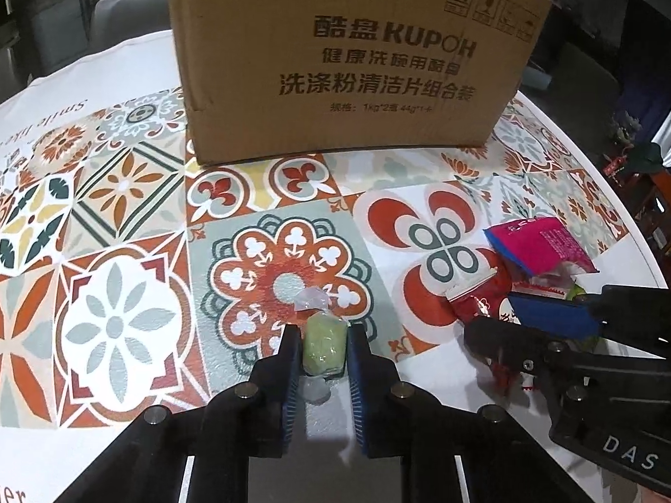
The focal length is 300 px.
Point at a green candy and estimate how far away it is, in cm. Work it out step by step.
Pixel: (325, 331)
Endpoints: (322, 375), (327, 311)
Size in the image = √((327 - 322)² + (375 - 311)²) = 64 px
Physical size ≈ 2.7 cm
Depth = focal length × physical size / size in the image = 300 × 2.7 / 64 = 12.7 cm
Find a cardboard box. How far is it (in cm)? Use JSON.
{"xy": [314, 37], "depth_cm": 12.0}
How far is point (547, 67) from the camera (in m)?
2.035
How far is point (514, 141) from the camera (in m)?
0.253
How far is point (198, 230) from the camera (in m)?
0.154
